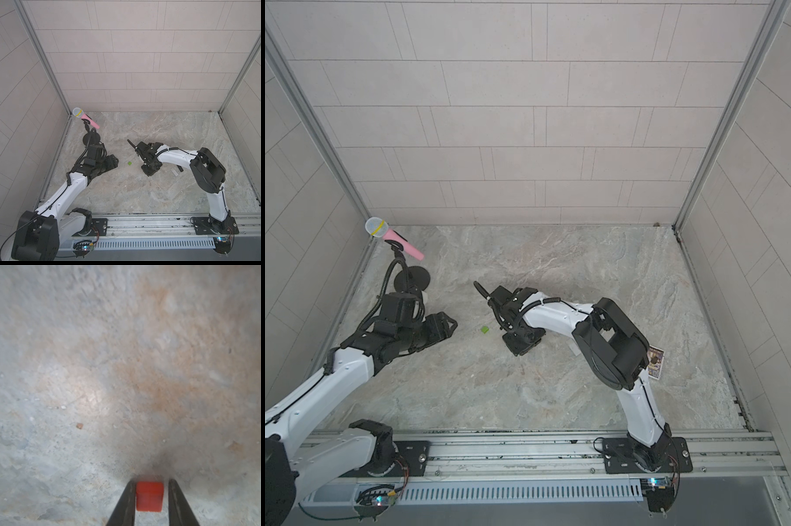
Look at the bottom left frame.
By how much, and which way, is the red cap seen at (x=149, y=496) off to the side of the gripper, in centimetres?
Left 0.2 cm
